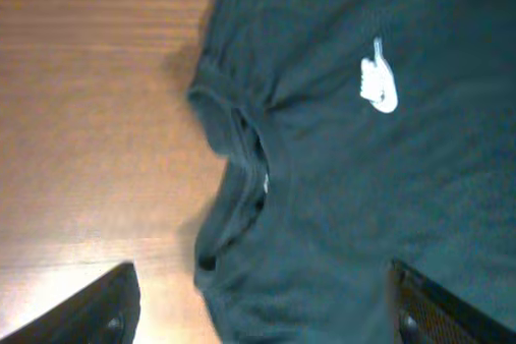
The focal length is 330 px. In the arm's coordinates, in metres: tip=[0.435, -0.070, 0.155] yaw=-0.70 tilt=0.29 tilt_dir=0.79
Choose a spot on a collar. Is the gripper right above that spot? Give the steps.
Collar: pixel (238, 171)
Spot straight below the gripper: (259, 171)
Error right in the image ~ -0.016 m
Error up in the image ~ 0.000 m
Image right, in the arm's axes = (cos(yaw), sin(yaw)) = (cos(-0.70), sin(-0.70)) = (0.765, -0.644)
Image up, in the arm's axes = (-sin(yaw), cos(yaw)) = (0.644, 0.765)
Move = error right * image right + error up * image up = -0.016 * (0.765, -0.644) + 0.000 * (0.644, 0.765) = (-0.012, 0.010) m
New position = tip + move = (0.435, -0.070) + (-0.012, 0.010) = (0.423, -0.060) m
Distance to move = sqrt((-0.012)**2 + 0.010**2) = 0.016 m
Lined up (within 0.02 m)? 0.016 < 0.02, so yes
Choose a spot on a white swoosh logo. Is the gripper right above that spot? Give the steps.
White swoosh logo: pixel (379, 76)
Spot straight below the gripper: (259, 171)
Error right in the image ~ 0.089 m
Error up in the image ~ 0.073 m
Image right, in the arm's axes = (cos(yaw), sin(yaw)) = (cos(-0.70), sin(-0.70)) = (0.765, -0.644)
Image up, in the arm's axes = (-sin(yaw), cos(yaw)) = (0.644, 0.765)
Move = error right * image right + error up * image up = 0.089 * (0.765, -0.644) + 0.073 * (0.644, 0.765) = (0.115, -0.001) m
New position = tip + move = (0.435, -0.070) + (0.115, -0.001) = (0.550, -0.071) m
Distance to move = sqrt(0.115**2 + (-0.001)**2) = 0.115 m
Lined up (within 0.02 m)? 0.115 >= 0.02, so no
